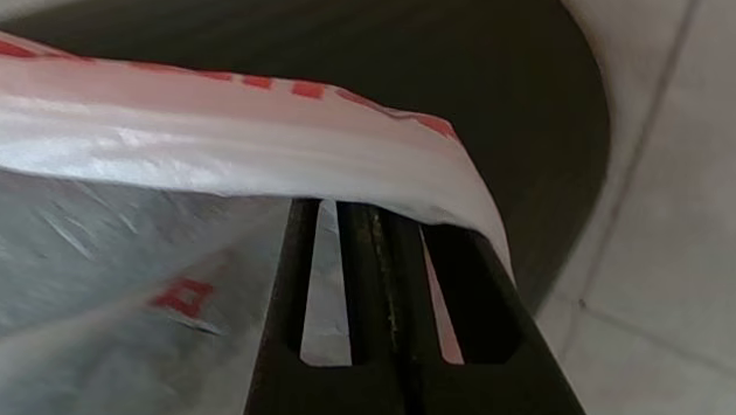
- What's the distance to the spot at <722, 131> from the camera position?
Options: 81 mm | 614 mm | 313 mm | 159 mm
- 313 mm
- What's the distance to the spot at <629, 215> from the camera position?
Options: 743 mm | 350 mm
- 350 mm
- What's the distance to the spot at <686, 345> from the camera position?
Options: 584 mm | 366 mm
- 366 mm
- What's the distance to the spot at <602, 88> from the camera position?
Options: 598 mm | 180 mm | 328 mm | 98 mm
- 328 mm
- What's the distance to the spot at <731, 157> from the camera position?
Options: 316 mm | 205 mm
- 316 mm
- What's the distance to the spot at <685, 232> from the camera position?
Options: 340 mm | 731 mm
- 340 mm
